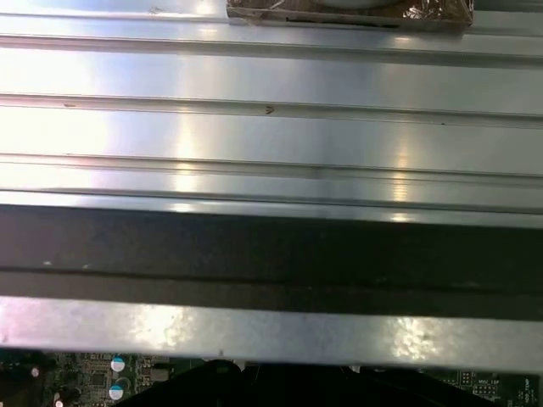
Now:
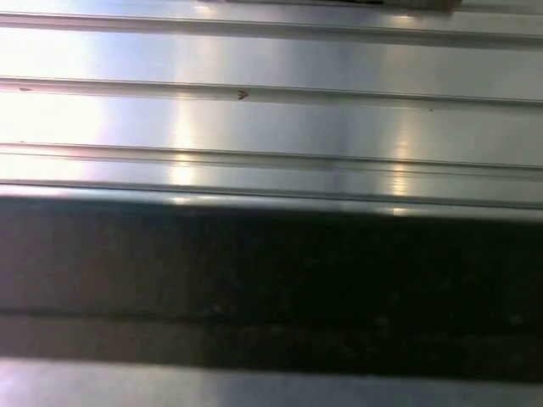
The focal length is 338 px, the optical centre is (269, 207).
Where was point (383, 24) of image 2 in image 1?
[395, 45]
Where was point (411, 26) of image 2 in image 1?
[423, 48]
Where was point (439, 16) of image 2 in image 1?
[450, 38]
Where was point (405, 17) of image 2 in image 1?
[417, 39]
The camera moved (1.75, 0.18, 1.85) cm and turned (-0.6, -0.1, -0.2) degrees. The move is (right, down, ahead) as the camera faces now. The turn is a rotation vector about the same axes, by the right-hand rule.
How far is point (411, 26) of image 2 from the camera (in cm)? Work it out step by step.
Same point in image 1: (423, 48)
Lens distortion: small
Without the rotation = (423, 48) rotated by (0.6, 0.1, 0.2) degrees = (425, 44)
Shift in y = 44 - 26 = 18 px
Pixels from centre = 44 - 207 = -163 px
Depth = (focal length * move down - pixels from centre * move ahead) / shift = (338 * 0.18 - (-163) * 1.85) / 18 = (60.84 - (-301.55)) / 18 = 362.39 / 18 = 20.1 cm
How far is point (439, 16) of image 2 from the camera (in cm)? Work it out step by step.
Same point in image 1: (450, 38)
Lens distortion: small
Without the rotation = (450, 38) rotated by (0.6, 0.1, 0.2) degrees = (452, 34)
Shift in y = 34 - 16 = 18 px
Pixels from centre = 34 - 207 = -173 px
Depth = (focal length * move down - pixels from centre * move ahead) / shift = (338 * 0.18 - (-173) * 1.85) / 18 = (60.84 - (-320.05)) / 18 = 380.89 / 18 = 21.2 cm
